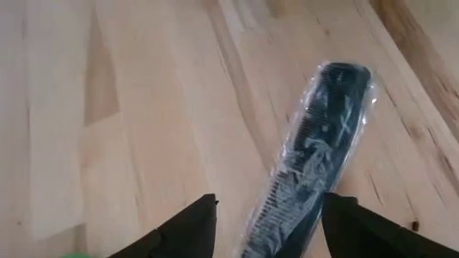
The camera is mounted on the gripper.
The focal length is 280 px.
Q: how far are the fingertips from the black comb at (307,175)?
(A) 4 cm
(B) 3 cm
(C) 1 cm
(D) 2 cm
A
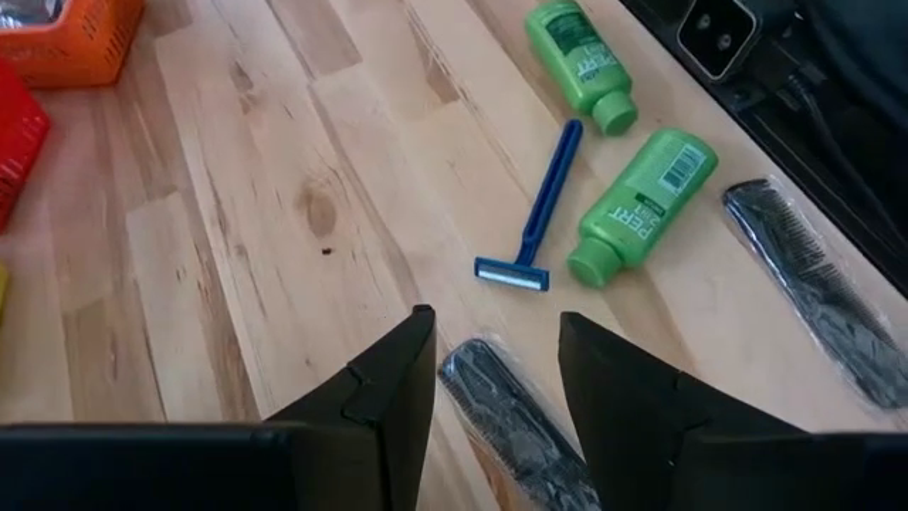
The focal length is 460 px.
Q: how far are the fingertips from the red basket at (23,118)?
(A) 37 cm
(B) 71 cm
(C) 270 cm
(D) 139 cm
A
